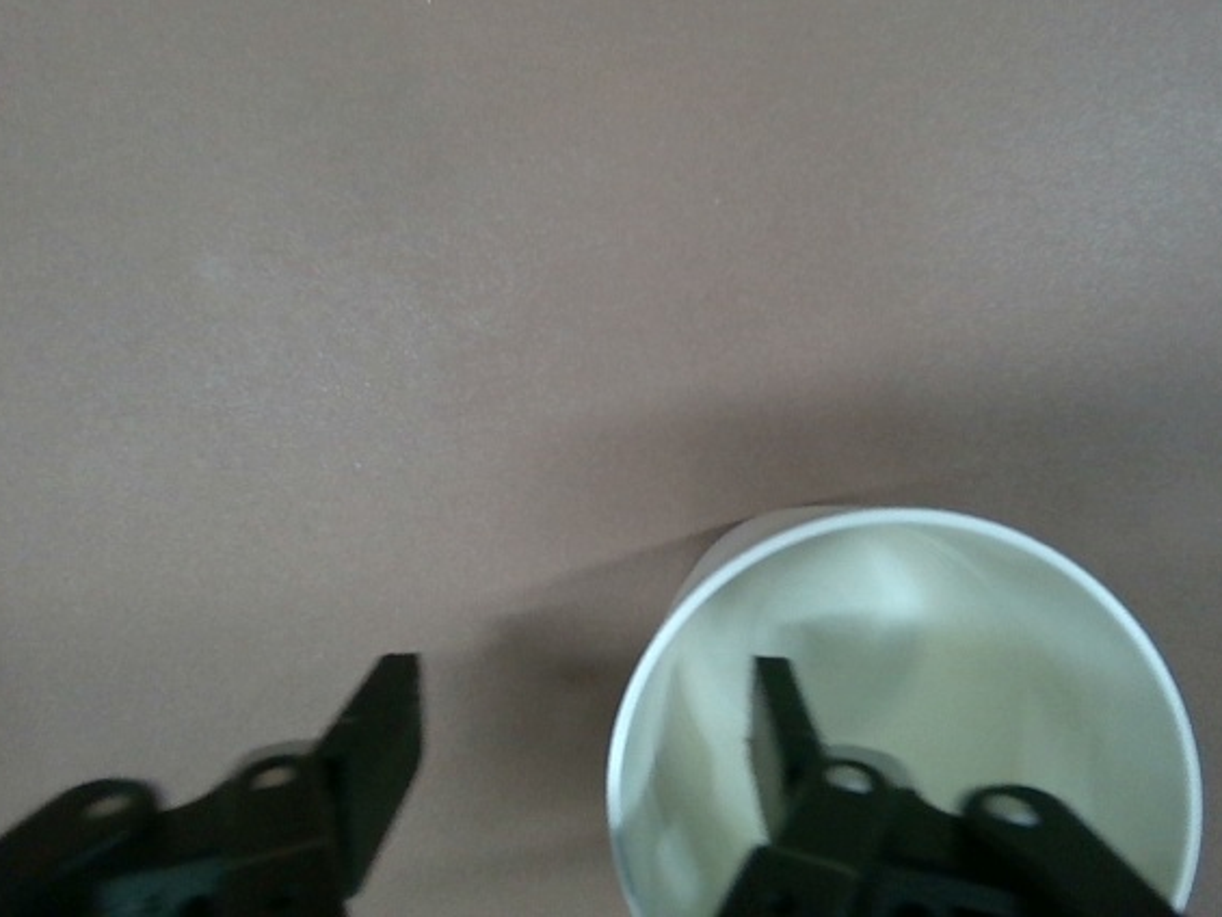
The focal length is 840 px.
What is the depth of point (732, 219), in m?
0.194
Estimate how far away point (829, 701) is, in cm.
19.2
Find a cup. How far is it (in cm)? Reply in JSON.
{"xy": [948, 645], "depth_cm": 18.3}
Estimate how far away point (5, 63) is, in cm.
19.9
